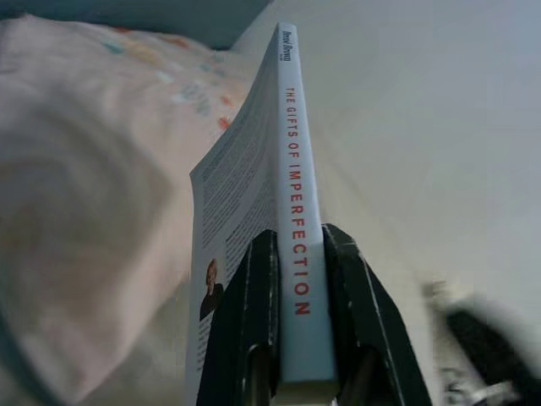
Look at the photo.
How far does the surface at <112, 361> sit from the surface at <168, 117>?
(A) 14.6 cm (B) 28.3 cm
Answer:
(B) 28.3 cm
How far does the surface at <292, 68> sit from the surface at <30, 101>?
(A) 29.2 cm (B) 48.0 cm
Answer:
(A) 29.2 cm
How far does the surface at <60, 40> sit from the surface at <254, 121>?
(A) 21.2 cm (B) 33.8 cm
Answer:
(B) 33.8 cm
